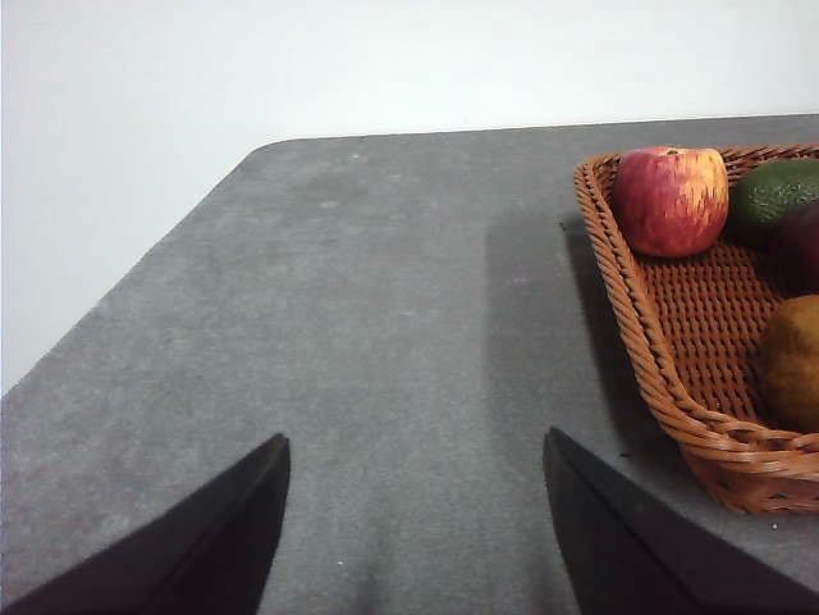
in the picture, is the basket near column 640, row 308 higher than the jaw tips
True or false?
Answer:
true
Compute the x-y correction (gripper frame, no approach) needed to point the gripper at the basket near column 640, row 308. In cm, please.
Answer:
right: 9.8 cm, down: 2.0 cm
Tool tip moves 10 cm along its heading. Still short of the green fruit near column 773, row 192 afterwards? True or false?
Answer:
true
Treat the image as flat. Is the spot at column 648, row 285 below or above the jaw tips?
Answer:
above
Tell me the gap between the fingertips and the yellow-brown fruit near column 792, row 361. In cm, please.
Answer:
~20.0 cm
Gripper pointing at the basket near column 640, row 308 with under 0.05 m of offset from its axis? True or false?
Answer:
false
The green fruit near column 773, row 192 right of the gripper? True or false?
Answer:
true
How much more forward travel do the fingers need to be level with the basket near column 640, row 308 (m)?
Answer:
~0.139 m
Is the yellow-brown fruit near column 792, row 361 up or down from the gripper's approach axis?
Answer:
down
